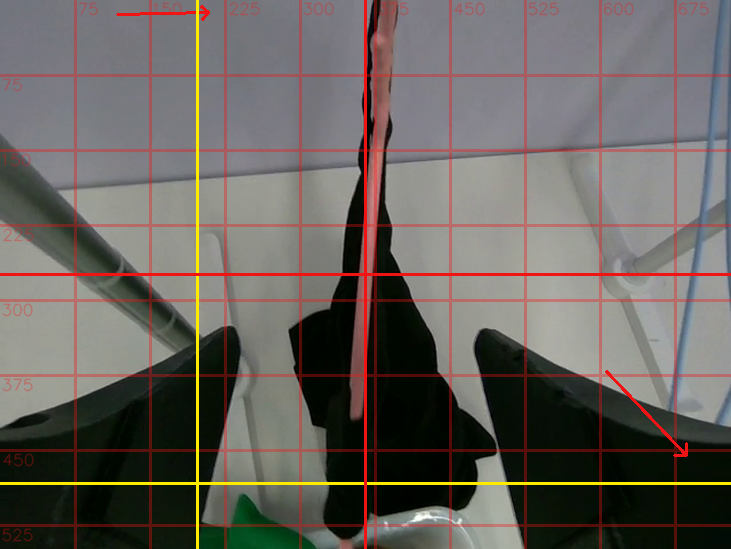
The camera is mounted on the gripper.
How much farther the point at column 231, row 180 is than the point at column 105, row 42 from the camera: 21 centimetres.
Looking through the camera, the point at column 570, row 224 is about 63 centimetres away.
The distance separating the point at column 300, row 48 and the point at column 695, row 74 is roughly 49 centimetres.
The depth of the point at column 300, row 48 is 44 centimetres.
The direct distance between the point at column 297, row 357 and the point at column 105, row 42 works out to 37 centimetres.
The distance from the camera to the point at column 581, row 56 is 50 centimetres.
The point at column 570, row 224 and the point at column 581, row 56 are 22 centimetres apart.
